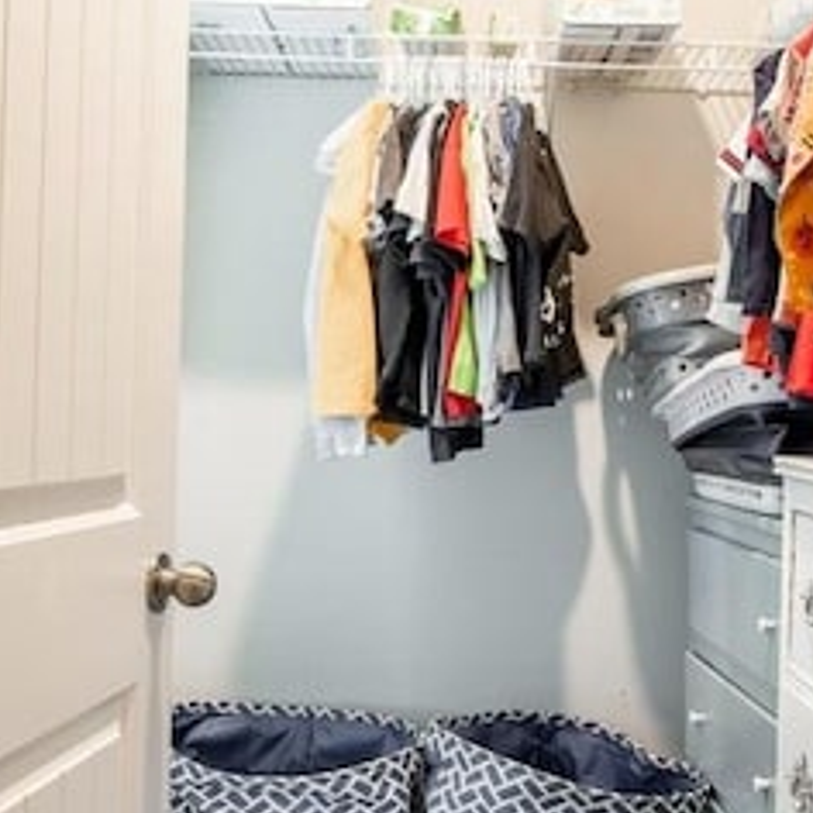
<question>what is distance of the white wire shelf near <480, 60> to the camera
Roughly is fine.</question>
<answer>Approx. 7 ft.</answer>
